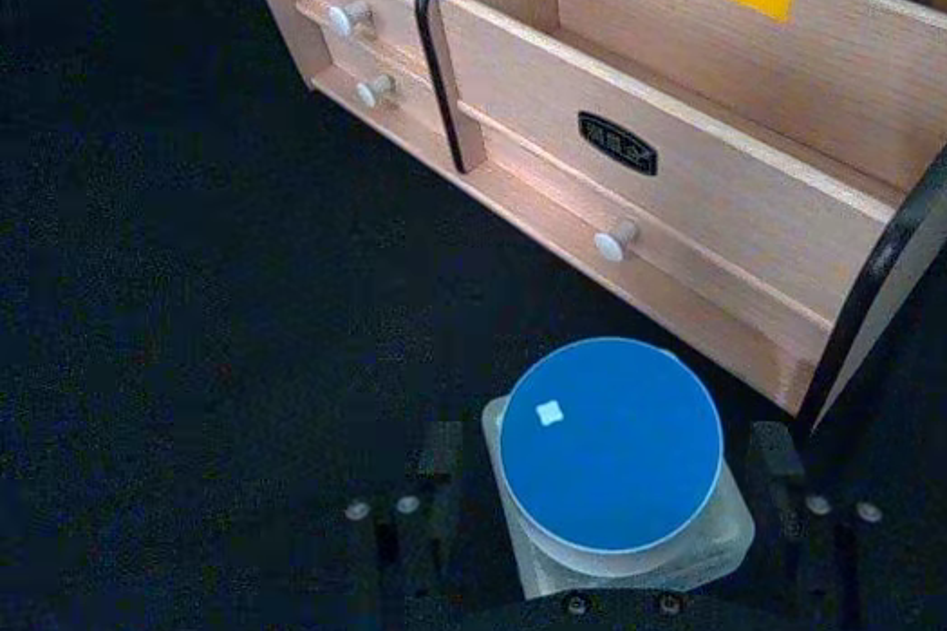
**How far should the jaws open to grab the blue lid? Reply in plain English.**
The width of the blue lid is 52 millimetres.

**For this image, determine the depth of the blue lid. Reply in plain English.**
The photo places the blue lid at a depth of 169 millimetres.

